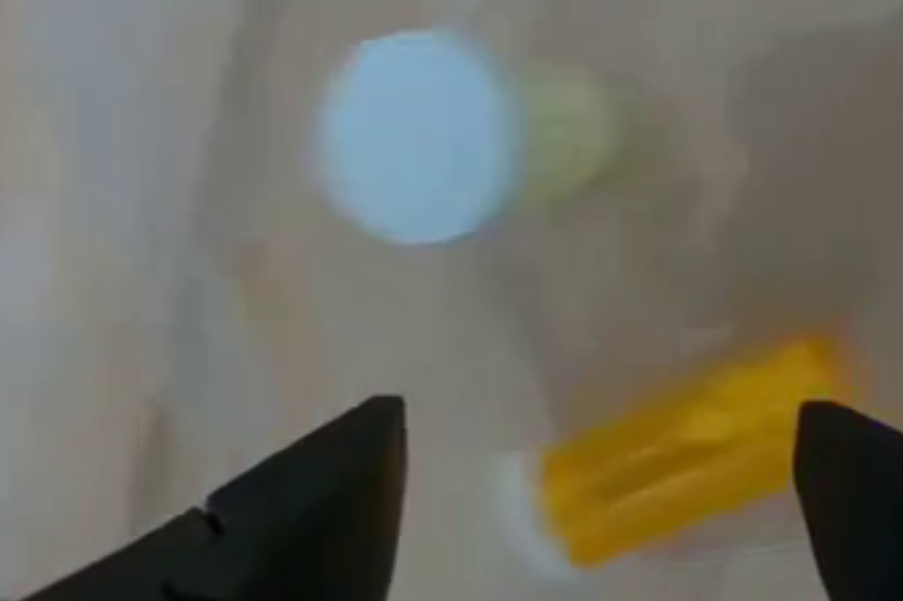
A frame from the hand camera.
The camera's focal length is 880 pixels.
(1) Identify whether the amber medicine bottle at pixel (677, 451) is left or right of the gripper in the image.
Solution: right
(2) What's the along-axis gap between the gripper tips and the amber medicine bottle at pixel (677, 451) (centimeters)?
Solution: 4.3 centimeters
